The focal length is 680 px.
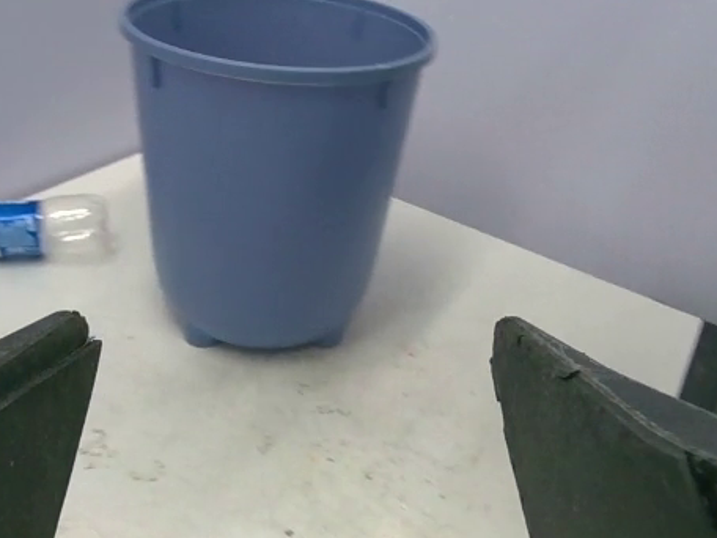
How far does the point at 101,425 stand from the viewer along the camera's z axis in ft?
1.687

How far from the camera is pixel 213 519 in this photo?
0.464m

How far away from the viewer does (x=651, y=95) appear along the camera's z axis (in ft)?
2.415

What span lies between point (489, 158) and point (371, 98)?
0.422 meters

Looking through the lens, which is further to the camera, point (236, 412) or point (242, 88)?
point (236, 412)

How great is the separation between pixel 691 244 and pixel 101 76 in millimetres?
713

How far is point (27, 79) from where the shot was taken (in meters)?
0.718

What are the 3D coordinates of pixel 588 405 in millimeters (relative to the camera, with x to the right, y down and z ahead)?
(32, 19, 99)

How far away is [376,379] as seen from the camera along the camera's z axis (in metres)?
0.601

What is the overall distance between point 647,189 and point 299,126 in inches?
19.06

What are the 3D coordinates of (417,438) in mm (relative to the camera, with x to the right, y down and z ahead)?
(46, 135, 553)

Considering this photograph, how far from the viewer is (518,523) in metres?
0.501

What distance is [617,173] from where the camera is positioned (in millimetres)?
789

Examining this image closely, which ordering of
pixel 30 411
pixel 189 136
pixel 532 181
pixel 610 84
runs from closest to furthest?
pixel 30 411, pixel 189 136, pixel 610 84, pixel 532 181

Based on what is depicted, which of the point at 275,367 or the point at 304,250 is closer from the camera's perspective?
the point at 304,250

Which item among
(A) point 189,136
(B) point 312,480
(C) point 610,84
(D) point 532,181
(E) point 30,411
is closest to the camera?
(E) point 30,411

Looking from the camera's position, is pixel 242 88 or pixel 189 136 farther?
pixel 189 136

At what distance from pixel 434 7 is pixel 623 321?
42.3 centimetres

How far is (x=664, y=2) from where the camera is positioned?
695 millimetres

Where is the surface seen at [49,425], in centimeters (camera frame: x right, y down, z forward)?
(-5.7, 2.9, 12.2)

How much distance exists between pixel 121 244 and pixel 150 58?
1.023 feet

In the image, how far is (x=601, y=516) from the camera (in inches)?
3.72

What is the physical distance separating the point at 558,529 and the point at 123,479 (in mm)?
432
